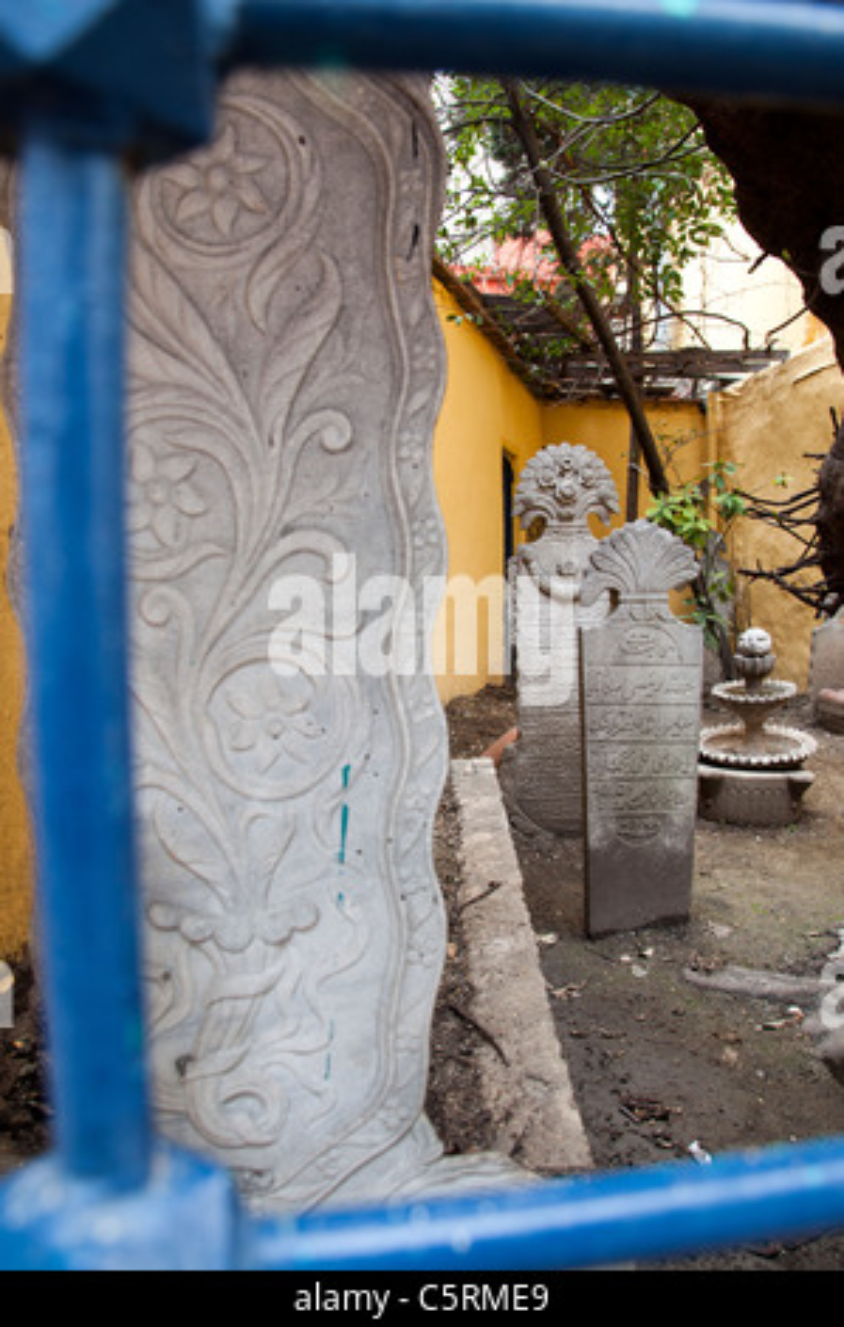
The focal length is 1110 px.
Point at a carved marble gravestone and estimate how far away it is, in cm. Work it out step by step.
Position in the image: (292, 639)
Edge pixels: (283, 80), (292, 1207)
Size in pixels = √((292 − 283)² + (1207 − 80)²) = 1127 px
True size ≈ 125.0 cm
Distance from the camera = focal length × true size ÷ size in pixels = 1110 × 125.0 ÷ 1127 = 123.1 cm
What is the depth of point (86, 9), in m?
0.743
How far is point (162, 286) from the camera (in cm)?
121.3
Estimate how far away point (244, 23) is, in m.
0.767
